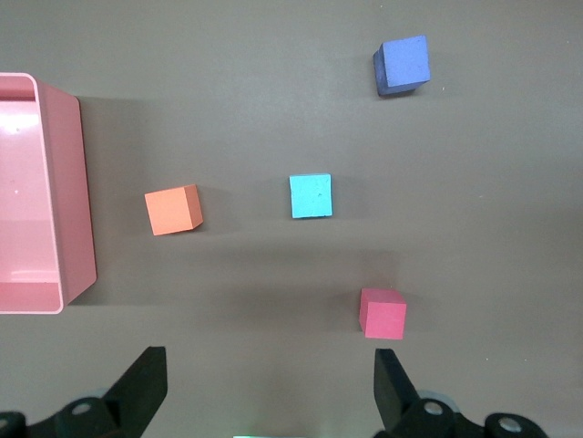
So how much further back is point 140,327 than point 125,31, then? 8.2 centimetres.
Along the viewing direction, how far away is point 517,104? 53.5 centimetres.
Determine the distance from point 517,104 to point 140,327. 70.9 centimetres.
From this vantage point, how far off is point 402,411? 11.4 centimetres.
